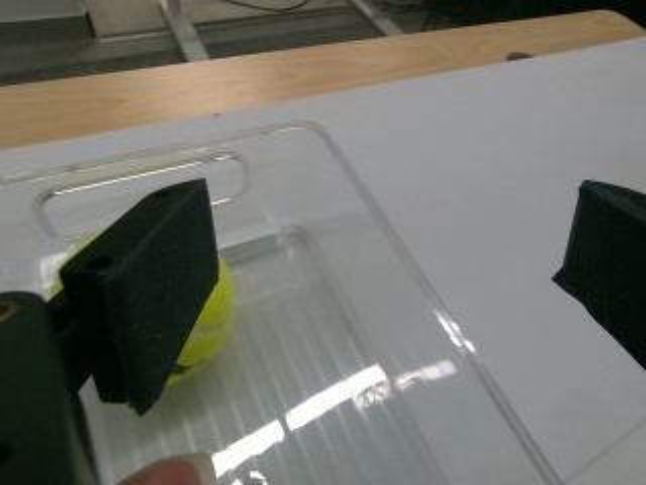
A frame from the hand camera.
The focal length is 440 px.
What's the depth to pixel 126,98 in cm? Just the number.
36.0
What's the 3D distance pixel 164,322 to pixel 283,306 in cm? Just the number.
14.6
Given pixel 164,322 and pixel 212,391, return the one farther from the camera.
pixel 212,391
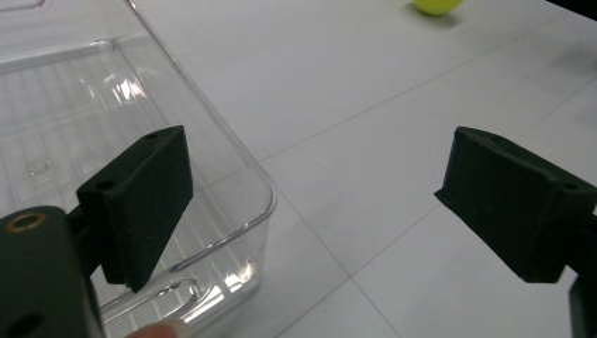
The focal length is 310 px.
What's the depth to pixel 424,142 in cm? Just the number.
23.5
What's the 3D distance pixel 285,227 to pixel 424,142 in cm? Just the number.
13.3
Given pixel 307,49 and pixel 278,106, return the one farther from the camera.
pixel 307,49
